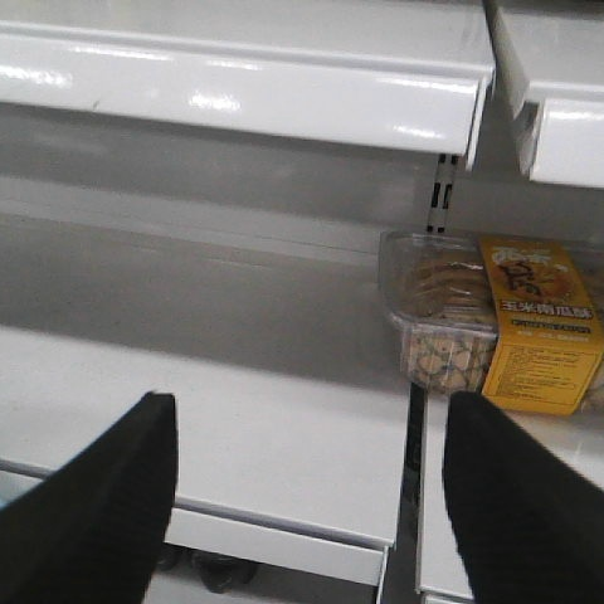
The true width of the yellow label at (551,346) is 7 cm.
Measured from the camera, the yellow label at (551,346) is 45 cm away.
